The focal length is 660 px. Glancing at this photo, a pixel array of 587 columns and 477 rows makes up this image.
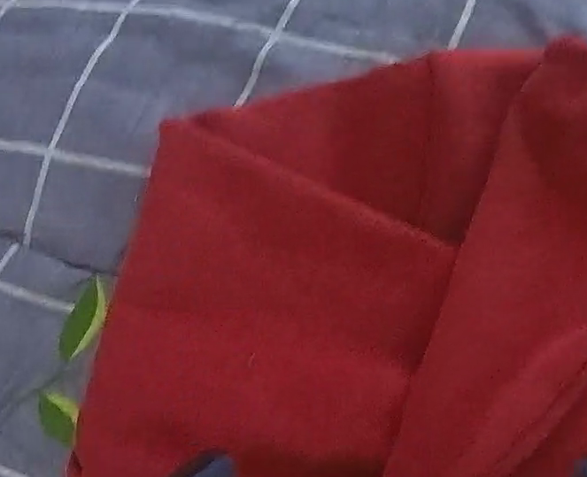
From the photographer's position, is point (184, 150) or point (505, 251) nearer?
point (505, 251)

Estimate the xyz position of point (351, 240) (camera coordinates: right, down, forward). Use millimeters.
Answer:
(18, 1, 203)

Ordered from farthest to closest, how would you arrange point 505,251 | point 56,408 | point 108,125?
point 108,125, point 56,408, point 505,251

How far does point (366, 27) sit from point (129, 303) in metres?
0.137

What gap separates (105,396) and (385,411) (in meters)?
0.085

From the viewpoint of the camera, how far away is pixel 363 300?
0.198 metres

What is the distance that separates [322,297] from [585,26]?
0.153 meters

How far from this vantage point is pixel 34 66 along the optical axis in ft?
0.875

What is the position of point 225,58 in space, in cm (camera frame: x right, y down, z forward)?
(-2.8, -7.0, 25.4)

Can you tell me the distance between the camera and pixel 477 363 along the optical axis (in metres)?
0.183

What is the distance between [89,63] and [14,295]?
0.098m

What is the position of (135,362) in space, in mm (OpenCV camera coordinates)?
(-49, 37, 197)

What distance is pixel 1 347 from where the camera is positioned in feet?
0.770

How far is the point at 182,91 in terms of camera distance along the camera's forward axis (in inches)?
9.93

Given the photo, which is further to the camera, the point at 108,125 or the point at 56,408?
the point at 108,125

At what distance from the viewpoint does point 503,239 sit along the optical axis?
0.198 metres

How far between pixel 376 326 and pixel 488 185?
0.057 m

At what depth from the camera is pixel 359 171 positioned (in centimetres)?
21.4

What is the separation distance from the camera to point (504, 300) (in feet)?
0.628

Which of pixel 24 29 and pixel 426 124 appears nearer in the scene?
pixel 426 124

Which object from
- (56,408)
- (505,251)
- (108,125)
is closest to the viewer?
(505,251)

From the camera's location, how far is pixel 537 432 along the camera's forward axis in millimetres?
167

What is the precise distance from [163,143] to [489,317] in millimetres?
126
